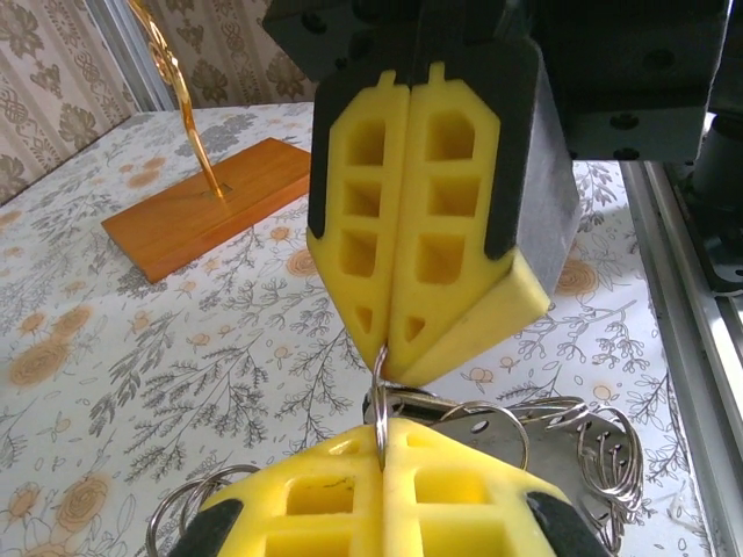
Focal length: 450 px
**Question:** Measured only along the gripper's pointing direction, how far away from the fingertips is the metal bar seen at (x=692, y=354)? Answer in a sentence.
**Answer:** Counting only the direction the gripper points, the metal bar seen at (x=692, y=354) is ahead of the jaw tips by 6.0 in.

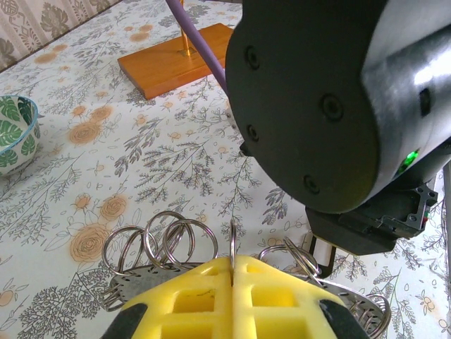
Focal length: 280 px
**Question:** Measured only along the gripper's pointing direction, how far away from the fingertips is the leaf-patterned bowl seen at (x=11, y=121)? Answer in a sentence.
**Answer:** Counting only the direction the gripper points, the leaf-patterned bowl seen at (x=11, y=121) is ahead of the jaw tips by 10.9 in.

